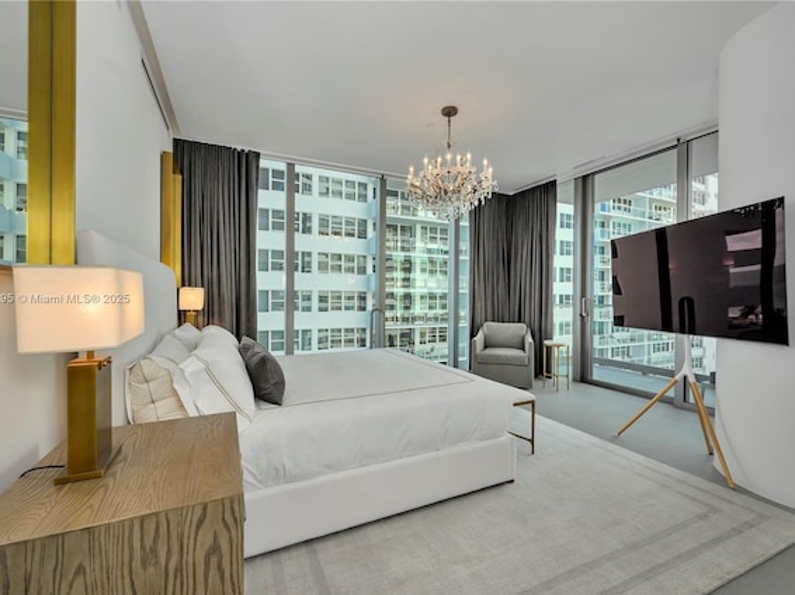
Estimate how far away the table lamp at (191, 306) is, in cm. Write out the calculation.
Endpoints: (195, 286), (195, 326)
Real size ≈ 40.0 cm
Size in pixels = 326 - 286 = 40 px
Focal length ≈ 380 px
Distance = focal length × real size / size in pixels = 380 × 40.0 / 40 = 380.0 cm
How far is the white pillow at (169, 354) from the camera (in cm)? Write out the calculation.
Endpoints: (158, 341), (183, 361)
Real size ≈ 18.2 cm
Size in pixels = √((183 - 158)² + (361 - 341)²) = 32 px
Distance = focal length × real size / size in pixels = 380 × 18.2 / 32 = 216.1 cm
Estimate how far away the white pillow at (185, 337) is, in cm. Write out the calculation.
Endpoints: (174, 329), (195, 349)
Real size ≈ 20.8 cm
Size in pixels = √((195 - 174)² + (349 - 329)²) = 29 px
Distance = focal length × real size / size in pixels = 380 × 20.8 / 29 = 272.6 cm
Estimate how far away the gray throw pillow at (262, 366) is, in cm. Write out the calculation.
Endpoints: (251, 337), (274, 405)
Real size ≈ 39.0 cm
Size in pixels = √((274 - 251)² + (405 - 337)²) = 72 px
Distance = focal length × real size / size in pixels = 380 × 39.0 / 72 = 205.8 cm
